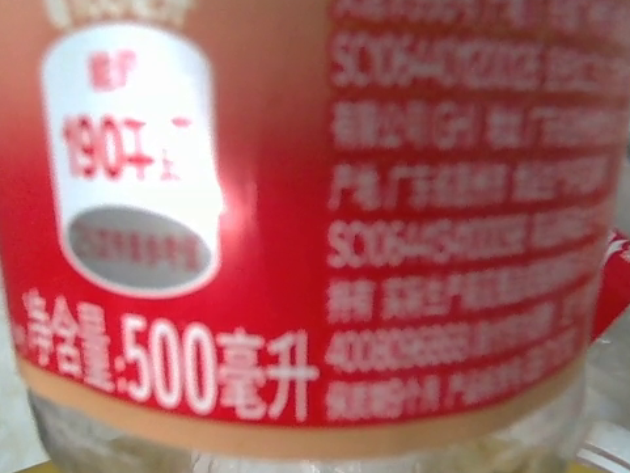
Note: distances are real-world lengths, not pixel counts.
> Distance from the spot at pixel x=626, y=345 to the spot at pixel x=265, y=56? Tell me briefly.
Approximately 27.6 centimetres.
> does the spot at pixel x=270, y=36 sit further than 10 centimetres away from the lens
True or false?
false
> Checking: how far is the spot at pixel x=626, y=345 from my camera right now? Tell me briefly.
Depth: 25.8 centimetres.
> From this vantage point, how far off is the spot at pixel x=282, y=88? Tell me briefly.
4.6 centimetres from the camera.
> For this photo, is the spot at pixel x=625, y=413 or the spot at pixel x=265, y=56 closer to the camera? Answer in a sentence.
The nearer one is the spot at pixel x=265, y=56.
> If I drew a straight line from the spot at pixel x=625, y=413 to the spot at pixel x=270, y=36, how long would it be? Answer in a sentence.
I get 27.7 centimetres.
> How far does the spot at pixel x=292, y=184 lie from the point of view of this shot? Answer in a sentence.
It's 4.7 centimetres away.
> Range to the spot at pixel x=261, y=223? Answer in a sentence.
I'd say 4.7 centimetres.
